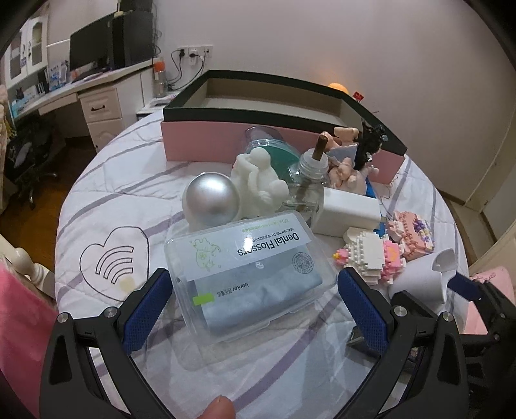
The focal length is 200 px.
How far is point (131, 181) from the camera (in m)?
0.168
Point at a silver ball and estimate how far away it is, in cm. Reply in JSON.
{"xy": [210, 198], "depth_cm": 11.9}
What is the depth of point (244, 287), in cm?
9.0
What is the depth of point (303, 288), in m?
0.096
